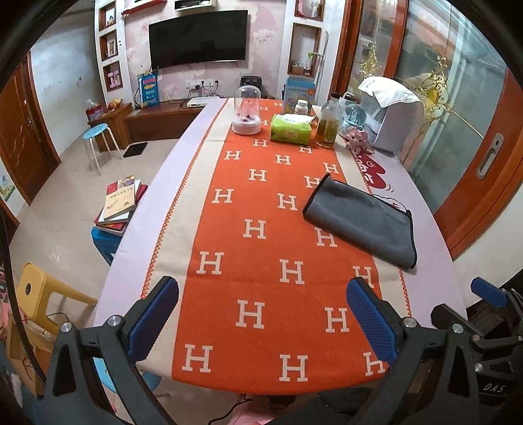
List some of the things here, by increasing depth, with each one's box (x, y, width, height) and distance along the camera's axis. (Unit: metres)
- gray folded cloth: [303, 174, 114, 94]; 0.447 m
- white towel: [358, 76, 62, 32]; 0.518 m
- glass bottle: [314, 93, 28, 55]; 0.566 m
- green tissue pack: [271, 114, 43, 31]; 0.605 m
- pink plush toy: [345, 126, 28, 27]; 0.633 m
- book: [94, 184, 54, 52]; 0.638 m
- glass dome lamp: [232, 85, 29, 50]; 0.642 m
- book: [99, 179, 43, 45]; 0.645 m
- book: [103, 176, 33, 43]; 0.682 m

